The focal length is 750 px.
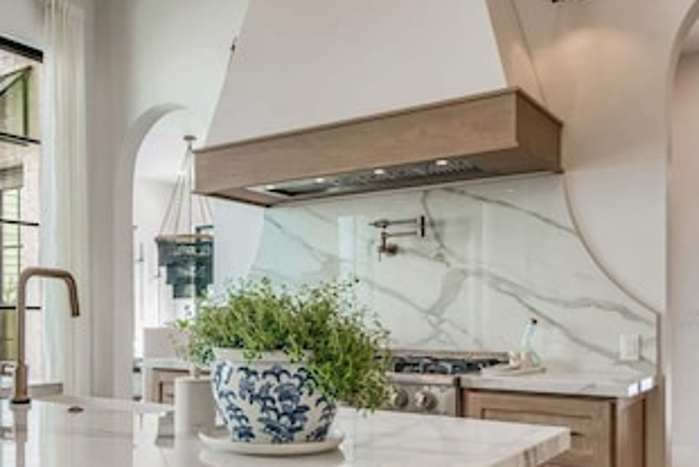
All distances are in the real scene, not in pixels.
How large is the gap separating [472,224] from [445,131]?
706mm

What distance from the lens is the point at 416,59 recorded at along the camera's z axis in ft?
10.4

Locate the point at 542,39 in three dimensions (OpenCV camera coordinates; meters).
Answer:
(0.81, -0.82, 3.53)

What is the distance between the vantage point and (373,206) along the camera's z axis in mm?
3850

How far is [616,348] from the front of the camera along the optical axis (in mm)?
3216

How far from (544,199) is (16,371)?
7.83 feet

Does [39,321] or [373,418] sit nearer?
[373,418]

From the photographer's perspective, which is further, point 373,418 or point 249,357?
point 373,418

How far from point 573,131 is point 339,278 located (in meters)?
1.27

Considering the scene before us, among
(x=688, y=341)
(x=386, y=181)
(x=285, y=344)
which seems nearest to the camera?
(x=285, y=344)

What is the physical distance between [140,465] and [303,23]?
9.00ft

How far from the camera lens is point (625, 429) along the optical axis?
112 inches

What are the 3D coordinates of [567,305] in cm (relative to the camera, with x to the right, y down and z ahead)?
(90, 32, 334)

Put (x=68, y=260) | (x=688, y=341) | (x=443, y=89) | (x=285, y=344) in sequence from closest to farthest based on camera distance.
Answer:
(x=285, y=344)
(x=443, y=89)
(x=68, y=260)
(x=688, y=341)

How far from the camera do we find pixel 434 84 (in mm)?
3095

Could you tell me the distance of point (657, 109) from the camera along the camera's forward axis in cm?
328

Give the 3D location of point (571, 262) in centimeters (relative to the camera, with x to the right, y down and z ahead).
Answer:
(92, 14, 335)

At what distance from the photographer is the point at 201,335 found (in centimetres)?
125

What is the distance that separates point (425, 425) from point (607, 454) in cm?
138

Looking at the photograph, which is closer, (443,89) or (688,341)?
(443,89)

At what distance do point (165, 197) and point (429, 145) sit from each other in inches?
292

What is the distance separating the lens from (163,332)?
4177 millimetres

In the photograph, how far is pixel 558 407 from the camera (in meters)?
2.74
